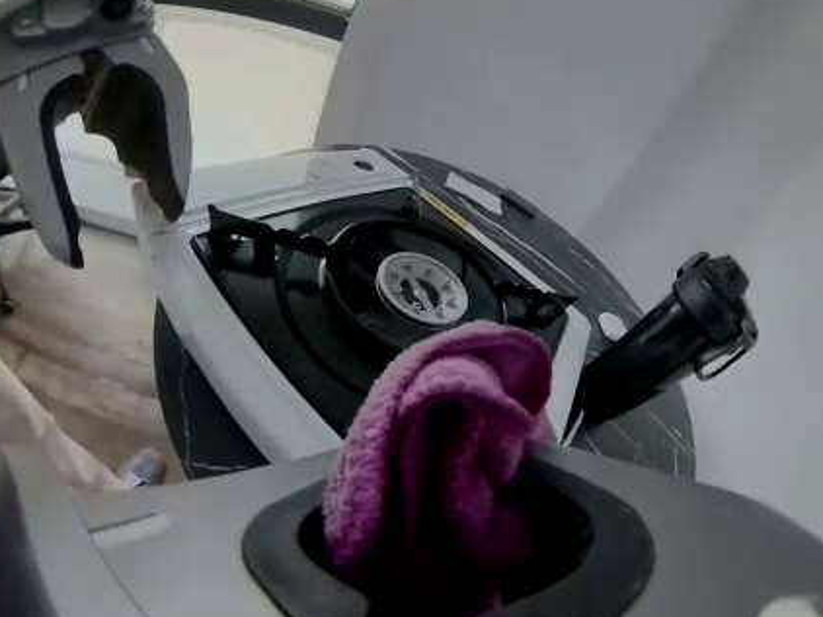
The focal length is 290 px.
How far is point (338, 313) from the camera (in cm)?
15.3
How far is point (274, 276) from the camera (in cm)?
15.2
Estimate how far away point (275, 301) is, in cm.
14.2
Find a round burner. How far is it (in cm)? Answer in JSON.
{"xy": [418, 286], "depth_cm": 21.3}
